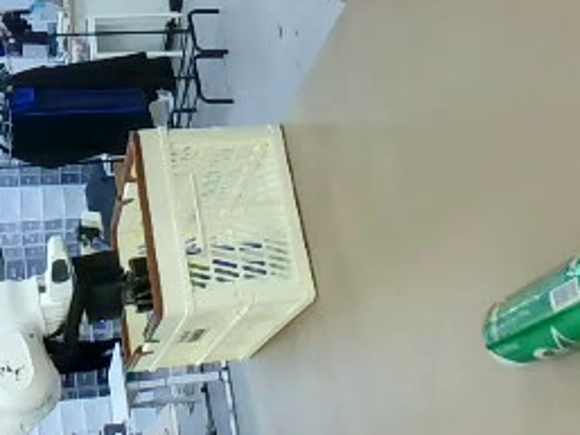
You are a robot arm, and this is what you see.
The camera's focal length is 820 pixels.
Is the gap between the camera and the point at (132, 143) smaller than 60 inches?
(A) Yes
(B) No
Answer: A
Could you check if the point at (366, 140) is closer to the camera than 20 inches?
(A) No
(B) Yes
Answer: A
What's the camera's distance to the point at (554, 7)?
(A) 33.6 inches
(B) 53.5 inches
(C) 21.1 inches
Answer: C
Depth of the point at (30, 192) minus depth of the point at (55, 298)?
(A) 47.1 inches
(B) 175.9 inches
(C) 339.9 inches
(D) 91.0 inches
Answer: B
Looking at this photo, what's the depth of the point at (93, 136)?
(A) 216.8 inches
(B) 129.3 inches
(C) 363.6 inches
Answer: A
